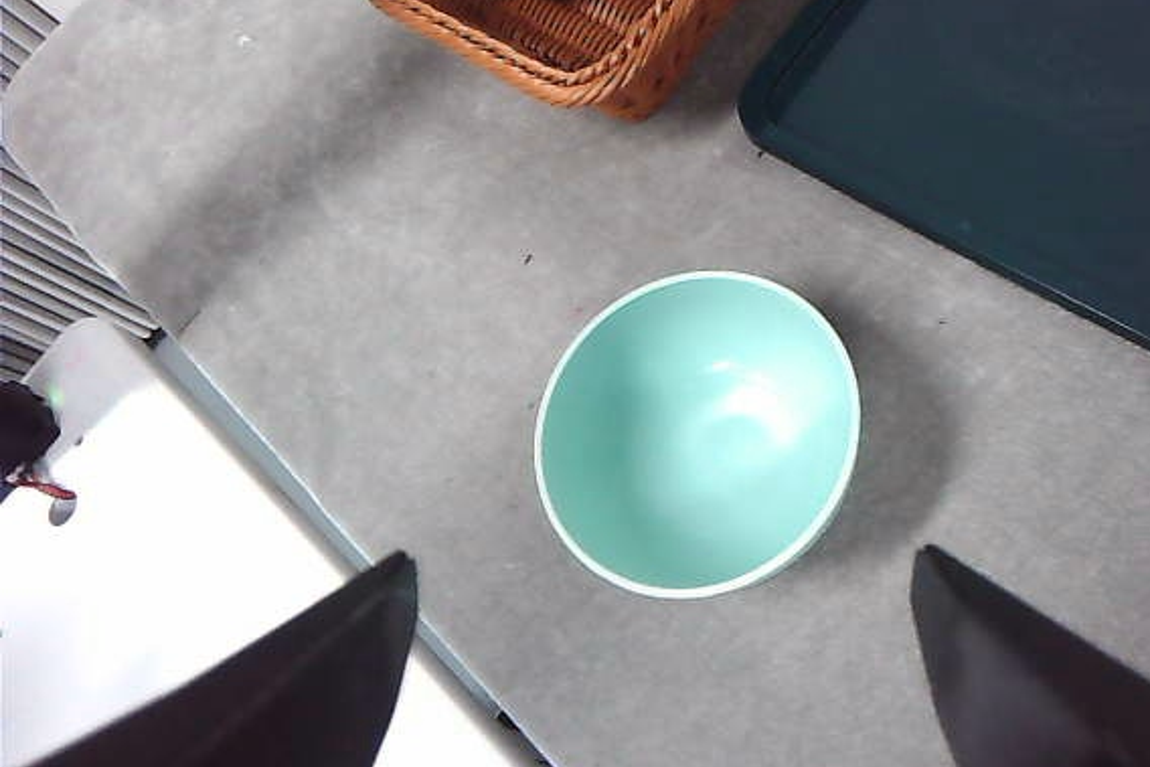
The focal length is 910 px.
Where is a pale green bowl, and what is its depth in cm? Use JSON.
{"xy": [699, 421], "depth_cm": 36.6}
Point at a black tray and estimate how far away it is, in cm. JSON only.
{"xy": [1049, 79], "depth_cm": 37.5}
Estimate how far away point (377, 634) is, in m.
0.107
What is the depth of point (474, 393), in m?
0.425
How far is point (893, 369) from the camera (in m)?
0.358
